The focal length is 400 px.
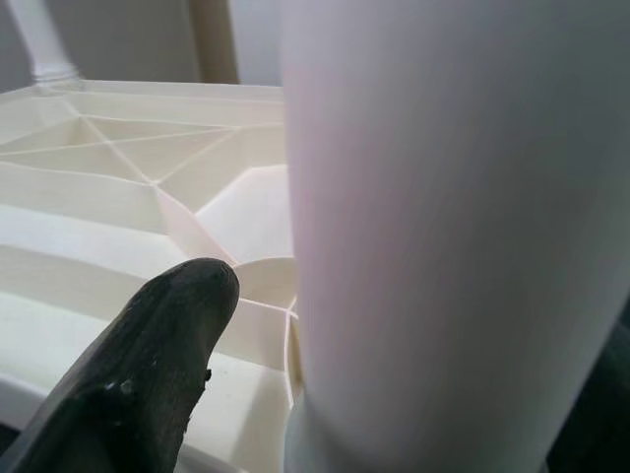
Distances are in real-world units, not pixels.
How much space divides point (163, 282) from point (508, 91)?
2.41 inches

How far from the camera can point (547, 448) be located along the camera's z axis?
0.207 ft

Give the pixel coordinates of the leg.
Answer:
(444, 236)

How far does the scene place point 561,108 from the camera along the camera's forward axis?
0.047 meters

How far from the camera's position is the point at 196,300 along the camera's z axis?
0.260 feet

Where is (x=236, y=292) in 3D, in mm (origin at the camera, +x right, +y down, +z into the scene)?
(-16, 13, 83)

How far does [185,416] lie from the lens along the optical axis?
0.062m

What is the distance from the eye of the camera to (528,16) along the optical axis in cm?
4.7

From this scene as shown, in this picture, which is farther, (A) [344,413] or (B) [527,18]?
(A) [344,413]

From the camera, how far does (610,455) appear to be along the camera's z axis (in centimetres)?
6.4

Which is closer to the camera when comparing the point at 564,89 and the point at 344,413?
the point at 564,89

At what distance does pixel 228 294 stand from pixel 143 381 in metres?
0.025

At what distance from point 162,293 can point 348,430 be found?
0.128ft

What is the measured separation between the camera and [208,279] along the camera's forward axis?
0.254 ft

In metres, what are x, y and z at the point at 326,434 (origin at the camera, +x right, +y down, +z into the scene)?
(0.002, 0.036, 0.071)

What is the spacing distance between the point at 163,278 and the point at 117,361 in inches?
0.72

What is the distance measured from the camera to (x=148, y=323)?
0.066m
